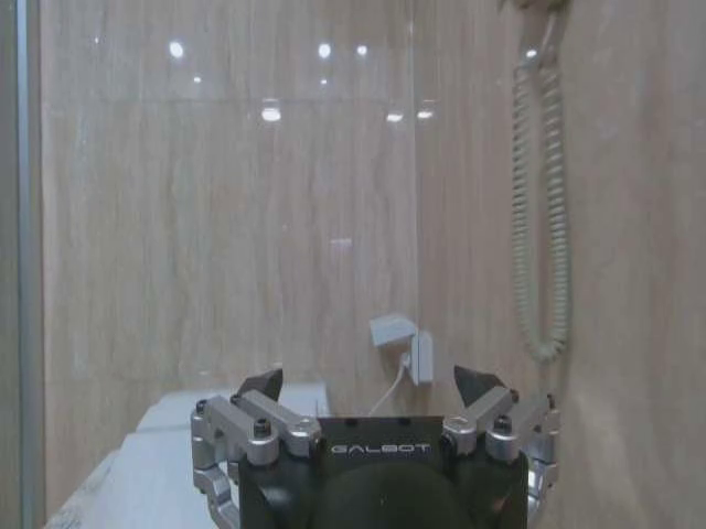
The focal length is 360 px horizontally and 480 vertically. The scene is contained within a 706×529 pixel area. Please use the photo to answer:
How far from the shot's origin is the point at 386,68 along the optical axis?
3.369 ft

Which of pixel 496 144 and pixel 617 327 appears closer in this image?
pixel 617 327

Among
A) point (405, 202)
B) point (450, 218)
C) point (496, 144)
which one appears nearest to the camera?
point (496, 144)

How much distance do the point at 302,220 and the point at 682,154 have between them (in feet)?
2.73

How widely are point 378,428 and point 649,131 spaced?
29.7 centimetres

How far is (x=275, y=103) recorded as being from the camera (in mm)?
1002

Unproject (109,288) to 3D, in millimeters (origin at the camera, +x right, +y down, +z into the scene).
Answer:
(-660, 37, 949)

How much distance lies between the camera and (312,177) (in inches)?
39.40

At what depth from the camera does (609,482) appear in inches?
12.97

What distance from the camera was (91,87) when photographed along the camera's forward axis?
0.97 metres

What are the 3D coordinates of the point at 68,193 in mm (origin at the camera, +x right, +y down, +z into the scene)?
(-775, -154, 955)

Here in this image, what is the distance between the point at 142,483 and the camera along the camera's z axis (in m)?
0.54

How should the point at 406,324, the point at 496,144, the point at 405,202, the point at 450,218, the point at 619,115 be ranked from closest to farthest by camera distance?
the point at 619,115
the point at 496,144
the point at 450,218
the point at 406,324
the point at 405,202

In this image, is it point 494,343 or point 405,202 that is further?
point 405,202

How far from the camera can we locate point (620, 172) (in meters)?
0.31

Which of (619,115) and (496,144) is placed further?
(496,144)

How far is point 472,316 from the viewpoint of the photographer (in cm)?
65.0

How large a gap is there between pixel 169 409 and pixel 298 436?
0.71m

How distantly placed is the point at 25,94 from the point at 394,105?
3.203 feet

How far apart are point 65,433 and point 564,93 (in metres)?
1.20

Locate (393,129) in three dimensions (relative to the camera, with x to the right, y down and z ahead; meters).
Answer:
(0.104, -0.300, 1.019)

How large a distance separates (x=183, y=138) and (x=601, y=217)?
38.84 inches

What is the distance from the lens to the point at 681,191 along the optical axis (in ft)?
0.84
